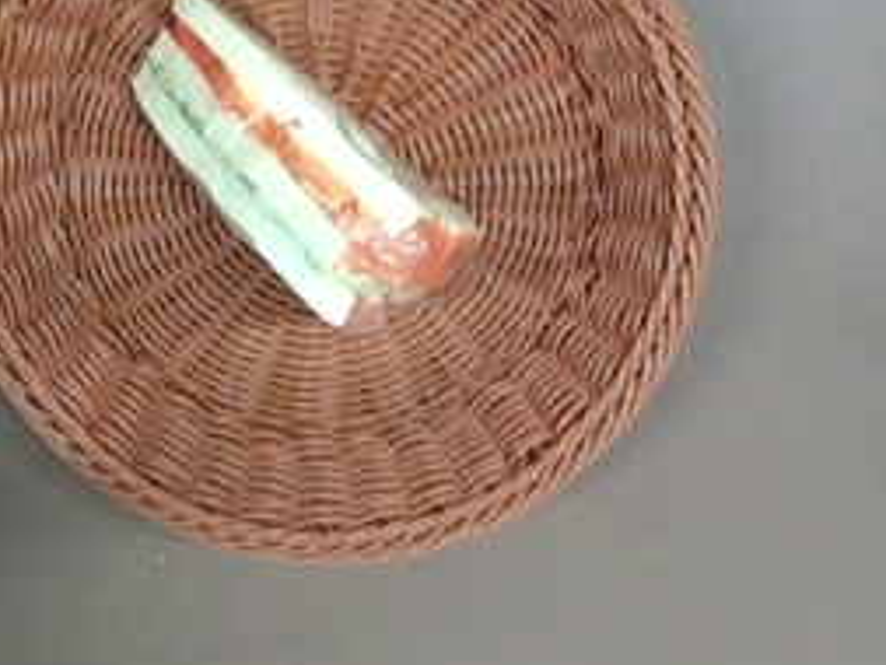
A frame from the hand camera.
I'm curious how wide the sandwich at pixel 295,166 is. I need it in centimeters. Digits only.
5.6

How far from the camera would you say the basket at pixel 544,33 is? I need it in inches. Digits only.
21.4

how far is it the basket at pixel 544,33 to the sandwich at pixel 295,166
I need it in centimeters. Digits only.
13.5

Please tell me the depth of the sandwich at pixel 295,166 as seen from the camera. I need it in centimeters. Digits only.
46.8

